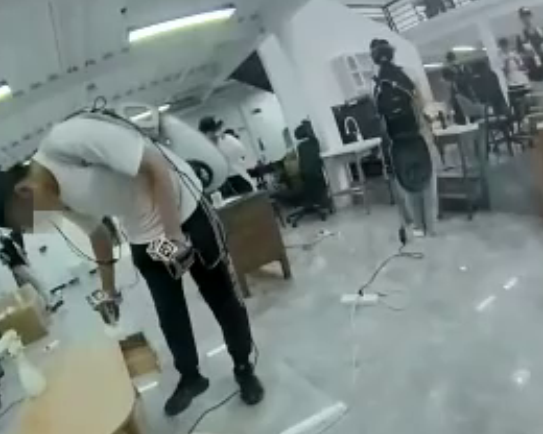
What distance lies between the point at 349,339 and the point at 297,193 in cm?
315.7

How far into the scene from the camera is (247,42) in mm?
4951

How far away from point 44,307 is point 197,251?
3862mm

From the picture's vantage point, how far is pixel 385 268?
2.443 metres

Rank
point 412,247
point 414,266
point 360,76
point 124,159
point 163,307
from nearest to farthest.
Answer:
point 124,159
point 163,307
point 414,266
point 412,247
point 360,76

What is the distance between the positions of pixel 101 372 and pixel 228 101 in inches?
213.93

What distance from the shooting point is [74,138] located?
945 millimetres

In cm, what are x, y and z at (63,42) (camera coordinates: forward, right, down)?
(281.3, -184.5, -193.6)

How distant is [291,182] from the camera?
16.232 feet

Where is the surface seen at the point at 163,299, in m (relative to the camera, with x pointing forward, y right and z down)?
(1.365, -0.471, 0.360)

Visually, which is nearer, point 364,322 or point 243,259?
point 364,322

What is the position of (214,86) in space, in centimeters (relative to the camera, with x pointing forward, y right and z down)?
(559.9, -83.8, -222.3)

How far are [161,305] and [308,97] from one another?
3.879 metres

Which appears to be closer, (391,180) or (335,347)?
(335,347)

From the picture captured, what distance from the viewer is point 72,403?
848mm

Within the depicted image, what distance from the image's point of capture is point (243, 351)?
144.1 cm

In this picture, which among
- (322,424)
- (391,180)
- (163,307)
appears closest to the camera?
(322,424)

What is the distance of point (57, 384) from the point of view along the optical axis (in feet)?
3.257

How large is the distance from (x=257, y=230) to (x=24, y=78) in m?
2.981

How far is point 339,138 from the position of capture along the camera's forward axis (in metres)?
4.643

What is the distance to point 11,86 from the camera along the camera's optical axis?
2.821 metres

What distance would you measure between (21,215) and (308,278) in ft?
6.994
